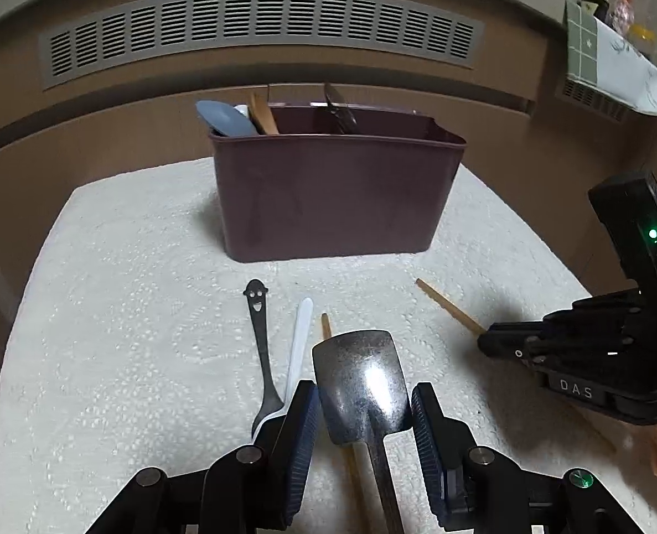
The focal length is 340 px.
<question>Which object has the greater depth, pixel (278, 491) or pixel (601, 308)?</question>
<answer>pixel (601, 308)</answer>
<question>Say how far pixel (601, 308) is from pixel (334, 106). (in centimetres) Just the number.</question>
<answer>25</answer>
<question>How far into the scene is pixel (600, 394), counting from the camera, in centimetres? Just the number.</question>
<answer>11</answer>
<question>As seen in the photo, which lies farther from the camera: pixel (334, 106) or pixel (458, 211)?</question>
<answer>pixel (458, 211)</answer>
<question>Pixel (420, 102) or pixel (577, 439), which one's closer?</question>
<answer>pixel (577, 439)</answer>
